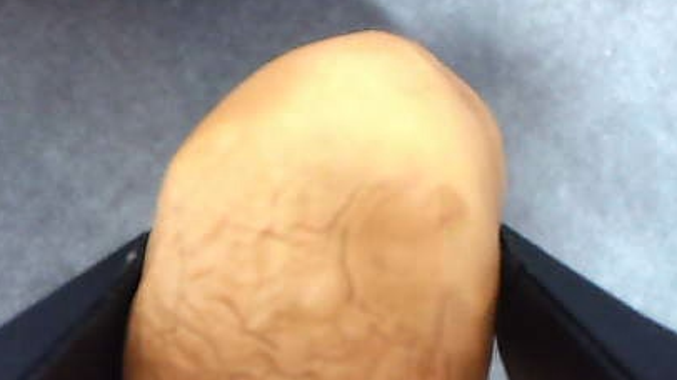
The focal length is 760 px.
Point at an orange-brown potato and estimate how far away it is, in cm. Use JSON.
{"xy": [312, 317], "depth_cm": 8.9}
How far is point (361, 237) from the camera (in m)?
0.092
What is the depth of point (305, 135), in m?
0.097
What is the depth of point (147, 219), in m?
0.157
